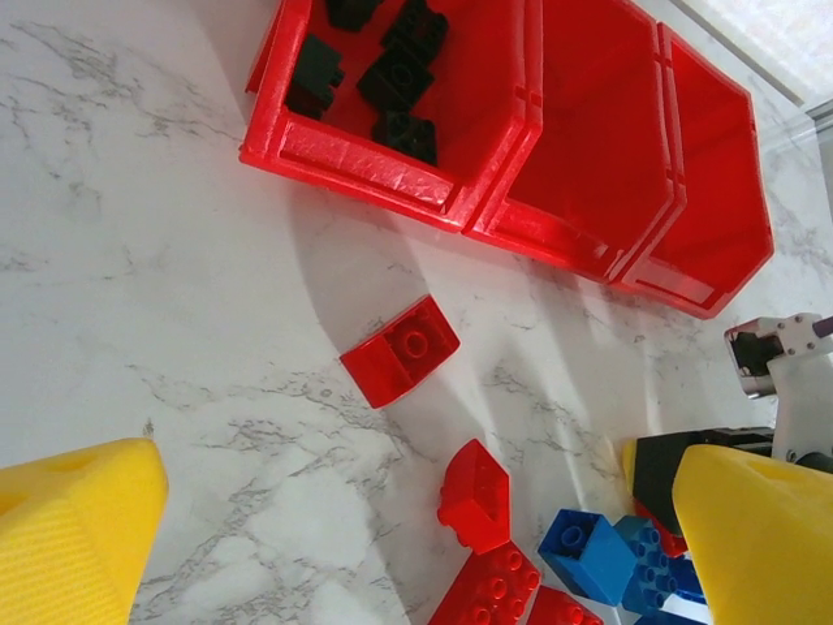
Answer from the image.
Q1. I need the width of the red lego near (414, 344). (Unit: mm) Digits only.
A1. 32

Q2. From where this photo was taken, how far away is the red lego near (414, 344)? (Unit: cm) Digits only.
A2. 25.8

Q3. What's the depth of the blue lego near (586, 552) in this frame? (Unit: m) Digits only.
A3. 0.272

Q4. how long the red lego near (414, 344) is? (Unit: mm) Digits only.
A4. 56

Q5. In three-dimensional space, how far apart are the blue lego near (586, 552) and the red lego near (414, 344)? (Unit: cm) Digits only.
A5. 14.7

